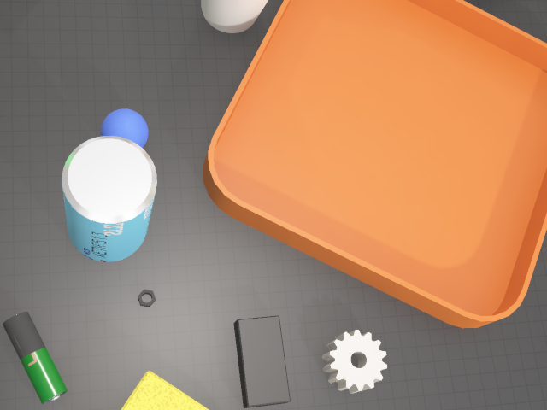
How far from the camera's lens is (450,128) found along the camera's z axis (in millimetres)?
773

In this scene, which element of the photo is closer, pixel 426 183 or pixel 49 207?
pixel 49 207

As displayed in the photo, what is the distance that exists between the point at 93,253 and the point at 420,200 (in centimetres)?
30.1

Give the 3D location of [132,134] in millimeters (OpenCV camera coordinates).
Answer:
(-118, -59, 668)

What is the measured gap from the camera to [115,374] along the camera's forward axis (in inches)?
25.27

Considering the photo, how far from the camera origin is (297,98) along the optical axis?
748 millimetres

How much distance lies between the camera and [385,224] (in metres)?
0.73

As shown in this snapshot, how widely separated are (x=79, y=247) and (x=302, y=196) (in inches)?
7.91

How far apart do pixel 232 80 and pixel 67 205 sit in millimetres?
232

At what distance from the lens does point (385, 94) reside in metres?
0.77

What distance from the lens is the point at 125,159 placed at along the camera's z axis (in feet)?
1.87

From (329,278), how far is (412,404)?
0.419ft

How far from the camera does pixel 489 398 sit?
0.70 meters

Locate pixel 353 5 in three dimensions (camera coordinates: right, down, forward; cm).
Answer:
(7.9, -19.7, 79.3)

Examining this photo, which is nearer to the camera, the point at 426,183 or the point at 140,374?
the point at 140,374

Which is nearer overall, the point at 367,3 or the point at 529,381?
the point at 529,381

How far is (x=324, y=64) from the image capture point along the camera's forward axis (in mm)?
766
